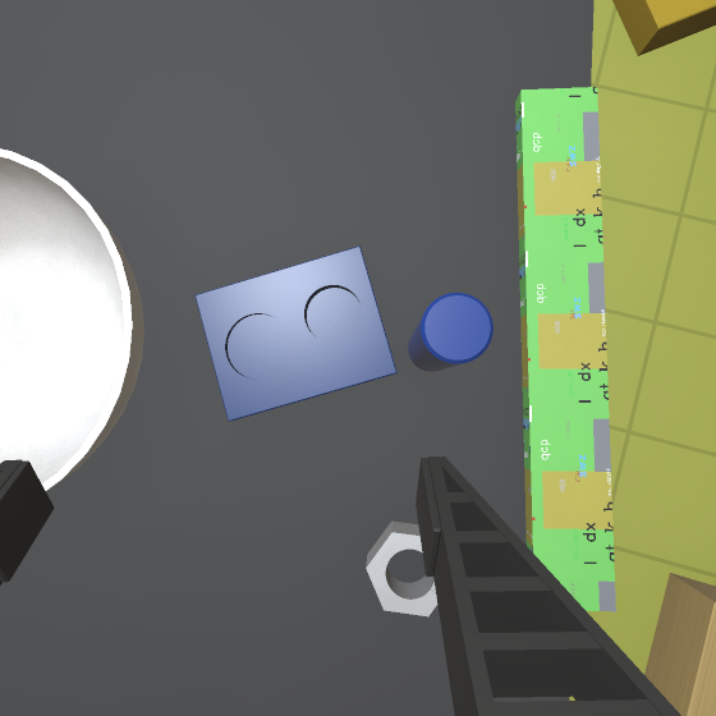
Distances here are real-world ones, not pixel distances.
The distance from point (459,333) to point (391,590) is 12 cm.
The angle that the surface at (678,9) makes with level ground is 0 degrees.
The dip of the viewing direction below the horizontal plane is 85 degrees.
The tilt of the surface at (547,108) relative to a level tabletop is 0 degrees.
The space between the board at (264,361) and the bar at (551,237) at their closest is 6 cm.
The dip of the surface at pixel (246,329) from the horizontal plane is 1 degree.
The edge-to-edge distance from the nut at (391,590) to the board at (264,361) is 6 cm.
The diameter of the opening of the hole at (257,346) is 3 cm.
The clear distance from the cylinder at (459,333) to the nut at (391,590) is 7 cm.
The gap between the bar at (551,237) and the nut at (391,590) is 3 cm.
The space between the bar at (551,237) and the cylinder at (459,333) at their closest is 3 cm.
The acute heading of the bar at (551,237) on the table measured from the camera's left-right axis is 90 degrees.
